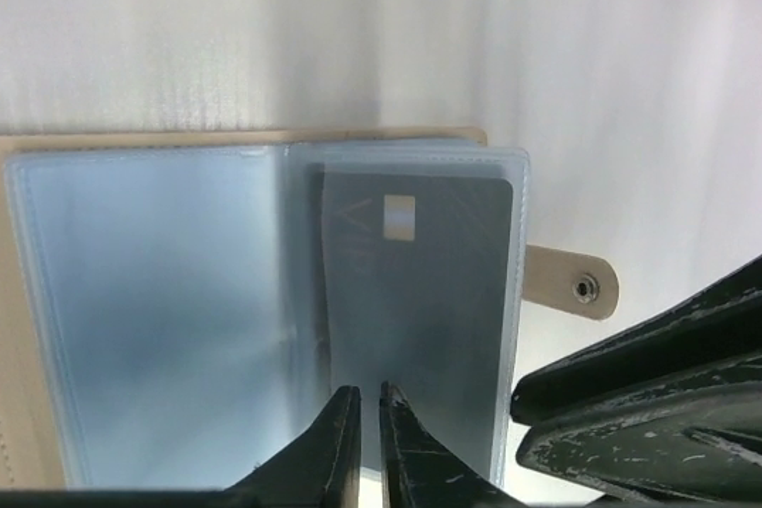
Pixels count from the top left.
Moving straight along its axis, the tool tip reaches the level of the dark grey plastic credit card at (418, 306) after 0.015m.
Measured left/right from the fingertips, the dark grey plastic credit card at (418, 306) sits 0.013m to the right.
